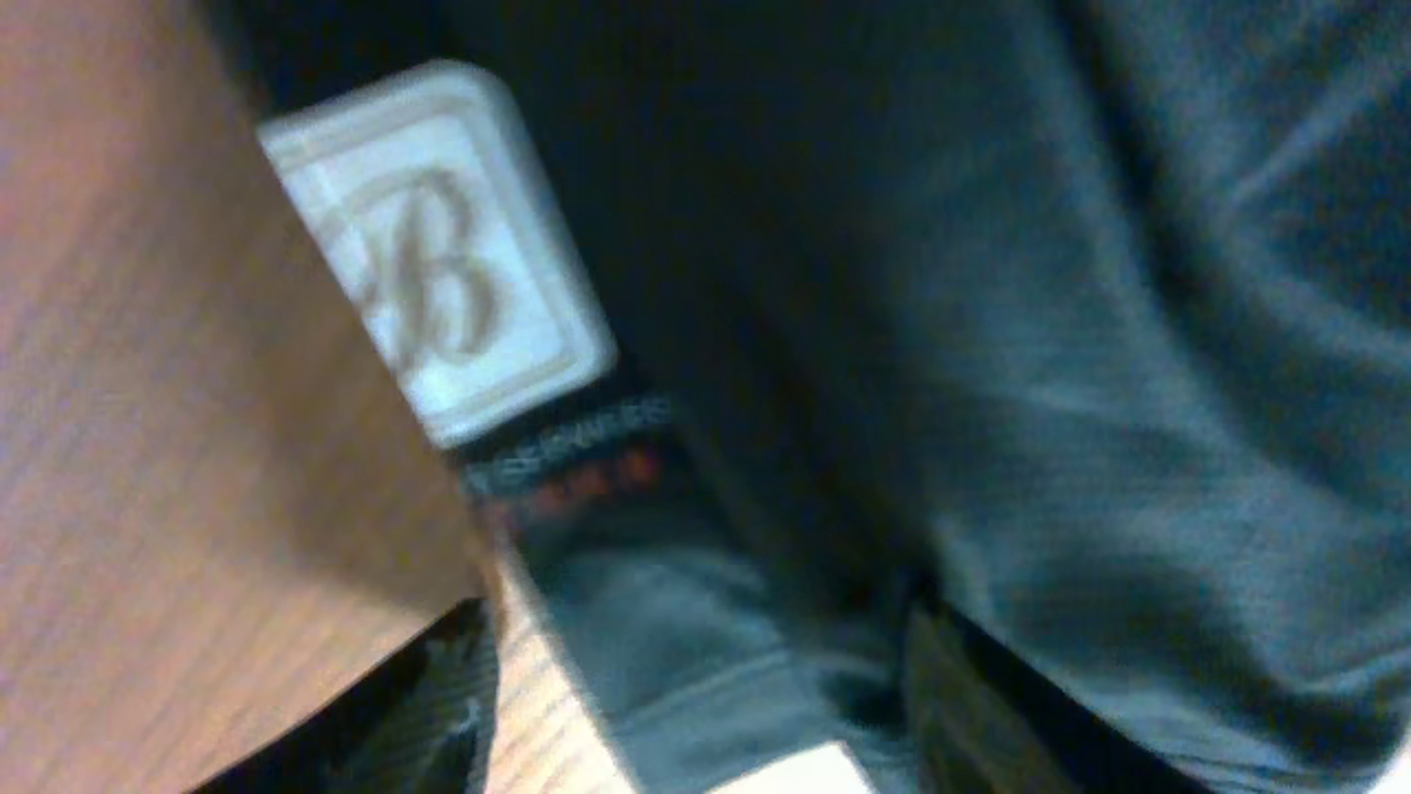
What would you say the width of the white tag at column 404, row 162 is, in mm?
I'd put it at 25 mm.
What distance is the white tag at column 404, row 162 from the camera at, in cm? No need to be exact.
Roughly 7 cm.
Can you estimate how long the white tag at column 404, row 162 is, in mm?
around 38 mm
